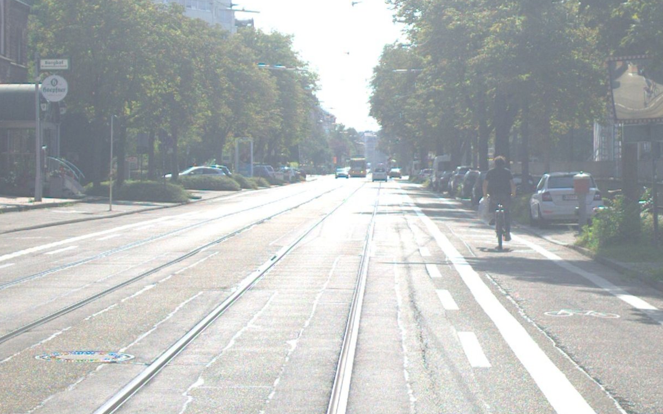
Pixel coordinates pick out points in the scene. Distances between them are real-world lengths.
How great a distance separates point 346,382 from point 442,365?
1445 millimetres

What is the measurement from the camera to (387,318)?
18657 mm

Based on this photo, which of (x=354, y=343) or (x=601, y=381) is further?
(x=354, y=343)

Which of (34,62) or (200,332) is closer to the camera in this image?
(200,332)

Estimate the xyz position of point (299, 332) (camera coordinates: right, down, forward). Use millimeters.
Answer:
(-286, 1129, 17037)

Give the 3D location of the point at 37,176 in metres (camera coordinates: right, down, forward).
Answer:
(-11.03, -1.16, 70.94)

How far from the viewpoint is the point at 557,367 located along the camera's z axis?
1446cm

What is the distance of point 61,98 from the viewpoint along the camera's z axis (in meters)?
71.0

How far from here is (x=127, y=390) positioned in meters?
12.8

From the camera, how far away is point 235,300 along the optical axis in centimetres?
2084

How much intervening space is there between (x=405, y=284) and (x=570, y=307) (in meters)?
3.92

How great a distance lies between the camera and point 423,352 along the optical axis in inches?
609

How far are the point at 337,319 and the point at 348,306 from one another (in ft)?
4.63

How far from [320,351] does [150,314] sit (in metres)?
4.17

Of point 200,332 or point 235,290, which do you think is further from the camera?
point 235,290

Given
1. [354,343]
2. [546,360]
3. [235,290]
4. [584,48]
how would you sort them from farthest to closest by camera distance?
[584,48] > [235,290] > [354,343] > [546,360]

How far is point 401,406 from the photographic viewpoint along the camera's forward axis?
12.1 metres

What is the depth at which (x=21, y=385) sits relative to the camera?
13035 millimetres

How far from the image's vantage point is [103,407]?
38.7 ft

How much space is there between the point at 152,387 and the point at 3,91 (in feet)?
193

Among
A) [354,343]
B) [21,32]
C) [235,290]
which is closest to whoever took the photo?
[354,343]

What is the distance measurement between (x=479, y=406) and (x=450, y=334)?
5032 millimetres

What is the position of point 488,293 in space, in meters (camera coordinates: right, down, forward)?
(1.88, 1.03, 22.57)
